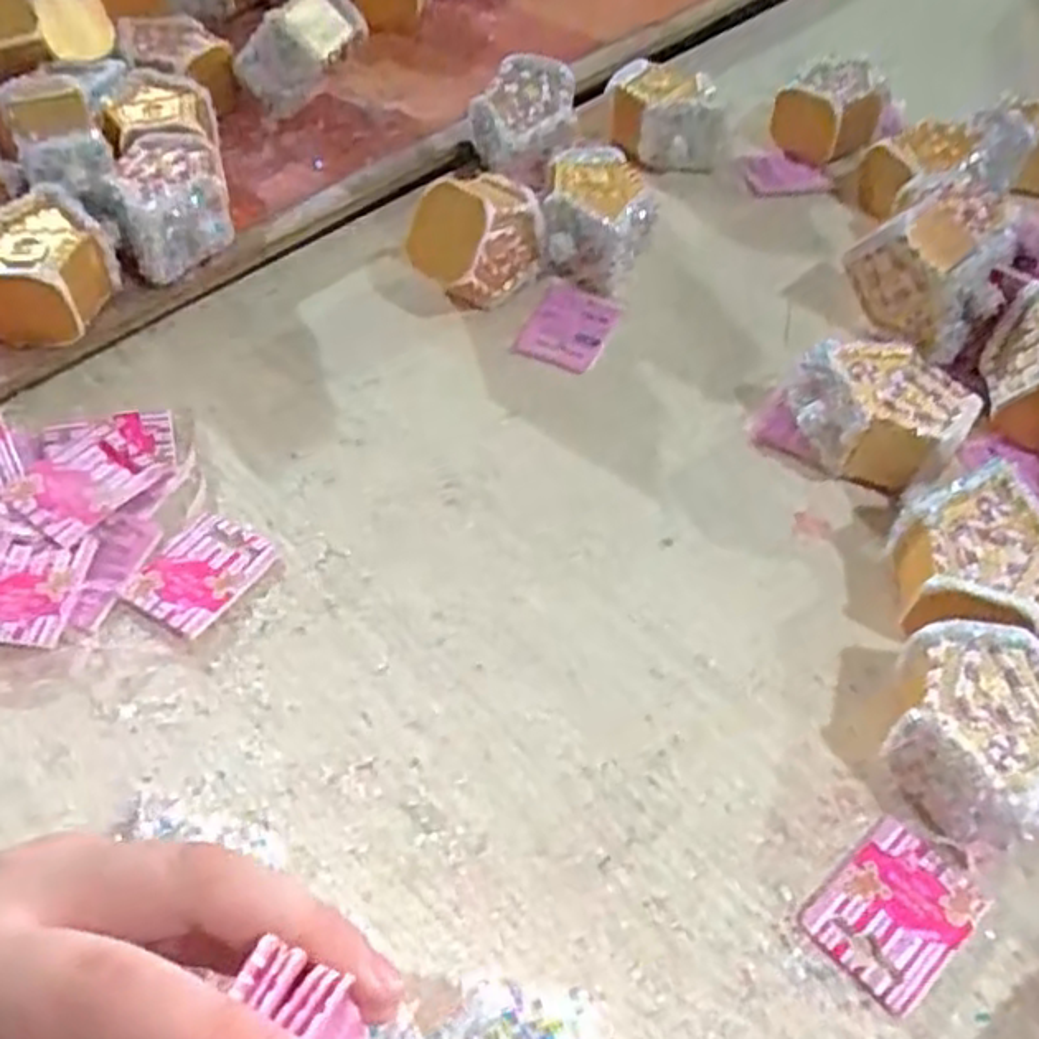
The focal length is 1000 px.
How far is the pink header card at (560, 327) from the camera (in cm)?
57.4
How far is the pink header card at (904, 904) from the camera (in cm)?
36.9
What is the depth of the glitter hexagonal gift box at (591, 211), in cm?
60.6
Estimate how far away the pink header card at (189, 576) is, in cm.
45.5
